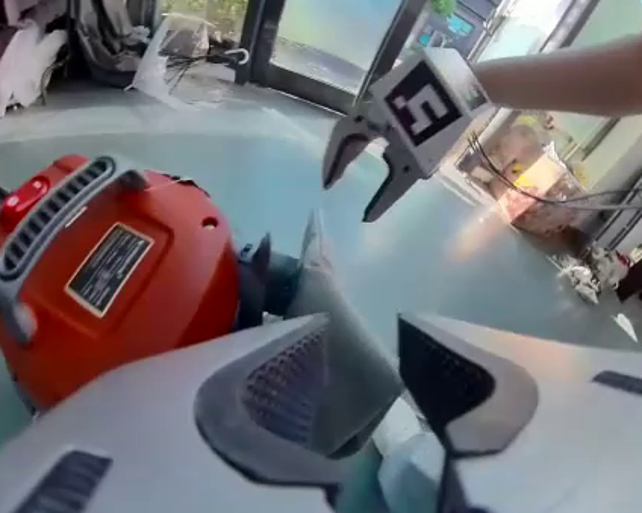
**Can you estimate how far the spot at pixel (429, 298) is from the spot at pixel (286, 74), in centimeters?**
Roughly 145.9 cm.

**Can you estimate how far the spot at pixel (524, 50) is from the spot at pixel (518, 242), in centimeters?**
Roughly 125.3 cm.

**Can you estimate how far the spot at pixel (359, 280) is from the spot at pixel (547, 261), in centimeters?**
Roughly 136.1 cm.

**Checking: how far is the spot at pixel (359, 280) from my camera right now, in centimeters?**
The spot at pixel (359, 280) sits about 73.1 cm away.

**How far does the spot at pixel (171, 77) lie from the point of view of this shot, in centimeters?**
The spot at pixel (171, 77) sits about 86.8 cm away.

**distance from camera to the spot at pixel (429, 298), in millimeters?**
Estimated at 751 mm.

